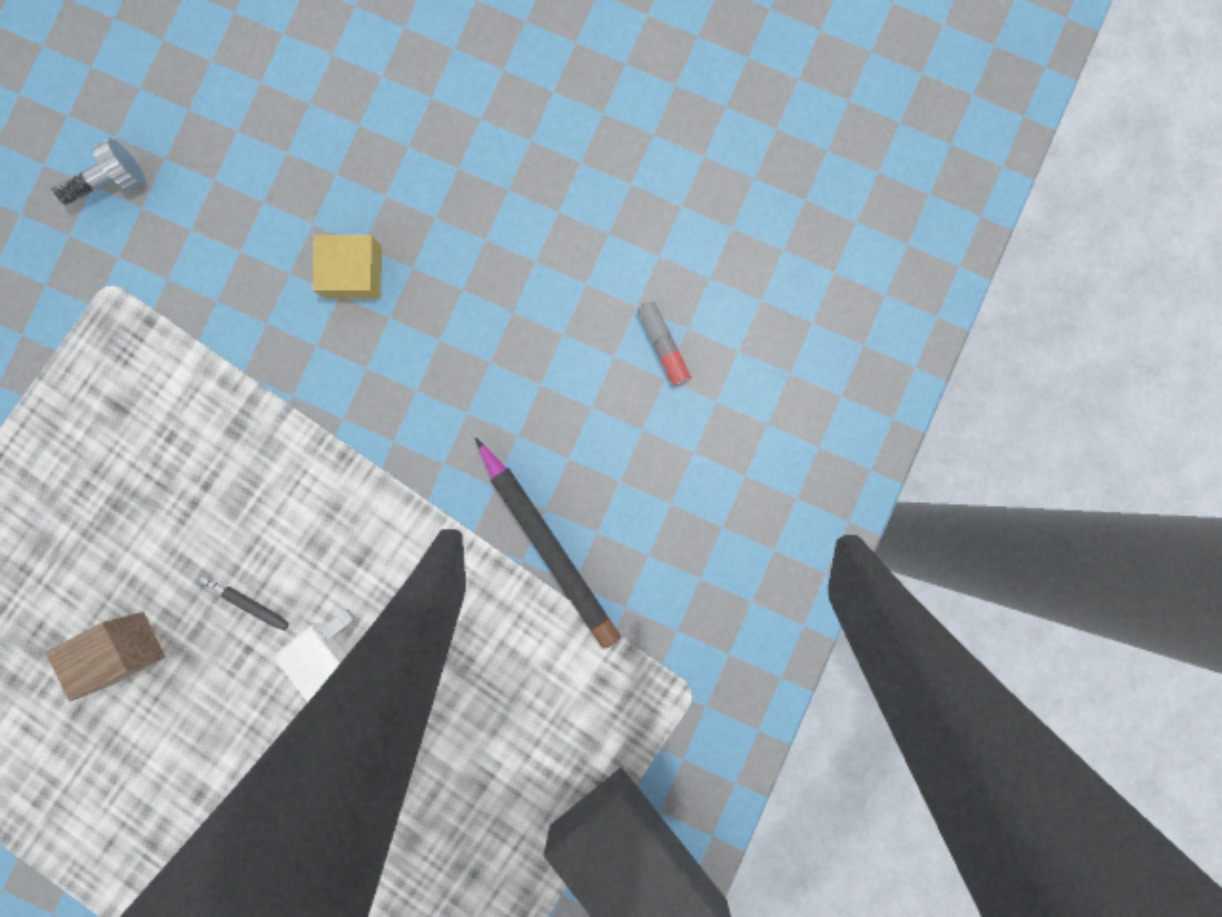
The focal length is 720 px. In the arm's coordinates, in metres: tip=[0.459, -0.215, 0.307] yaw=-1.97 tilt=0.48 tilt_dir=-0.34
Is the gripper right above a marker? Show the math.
Marker: pixel (550, 549)
Where the gripper would land: (629, 514)
Gap right in the image ≈ -0.039 m
Gap up in the image ≈ -0.018 m
Image right, in the arm's axes = (cos(yaw), sin(yaw)) = (cos(-1.97), sin(-1.97)) = (-0.389, -0.921)
Image up, in the arm's axes = (-sin(yaw), cos(yaw)) = (0.921, -0.389)
Move = gap right * image right + gap up * image up = -0.039 * (-0.389, -0.921) + (-0.018) * (0.921, -0.389) = (-0.001, 0.043) m
New position = tip + move = (0.459, -0.215) + (-0.001, 0.043) = (0.458, -0.172) m
Length of the move = sqrt((-0.001)^2 + 0.043^2) = 0.043 m
Lined up (within 0.02 m)? 0.043 >= 0.02, so no
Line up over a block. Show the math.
Block: pixel (629, 858)
Where the gripper would land: (629, 514)
Gap right in the image ≈ 0.002 m
Gap up in the image ≈ -0.157 m
Image right, in the arm's axes = (cos(yaw), sin(yaw)) = (cos(-1.97), sin(-1.97)) = (-0.389, -0.921)
Image up, in the arm's axes = (-sin(yaw), cos(yaw)) = (0.921, -0.389)
Move = gap right * image right + gap up * image up = 0.002 * (-0.389, -0.921) + (-0.157) * (0.921, -0.389) = (-0.145, 0.059) m
New position = tip + move = (0.459, -0.215) + (-0.145, 0.059) = (0.314, -0.156) m
Length of the move = sqrt((-0.145)^2 + 0.059^2) = 0.157 m
Lined up before the move (within 0.02 m)? 0.157 >= 0.02, so no
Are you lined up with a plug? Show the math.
Plug: pixel (314, 656)
Where the gripper would land: (629, 514)
Gap right in the image ≈ -0.156 m
Gap up in the image ≈ -0.073 m
Image right, in the arm's axes = (cos(yaw), sin(yaw)) = (cos(-1.97), sin(-1.97)) = (-0.389, -0.921)
Image up, in the arm's axes = (-sin(yaw), cos(yaw)) = (0.921, -0.389)
Move = gap right * image right + gap up * image up = -0.156 * (-0.389, -0.921) + (-0.073) * (0.921, -0.389) = (-0.007, 0.172) m
New position = tip + move = (0.459, -0.215) + (-0.007, 0.172) = (0.452, -0.043) m
Length of the move = sqrt((-0.007)^2 + 0.172^2) = 0.172 m
Lined up (within 0.02 m)? 0.172 >= 0.02, so no
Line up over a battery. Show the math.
Battery: pixel (663, 342)
Where the gripper would land: (629, 514)
Gap right in the image ≈ 0.016 m
Gap up in the image ≈ 0.088 m
Image right, in the arm's axes = (cos(yaw), sin(yaw)) = (cos(-1.97), sin(-1.97)) = (-0.389, -0.921)
Image up, in the arm's axes = (-sin(yaw), cos(yaw)) = (0.921, -0.389)
Move = gap right * image right + gap up * image up = 0.016 * (-0.389, -0.921) + 0.088 * (0.921, -0.389) = (0.075, -0.049) m
New position = tip + move = (0.459, -0.215) + (0.075, -0.049) = (0.534, -0.264) m
Length of the move = sqrt(0.075^2 + (-0.049)^2) = 0.090 m
Lined up before the move (within 0.02 m)? 0.090 >= 0.02, so no
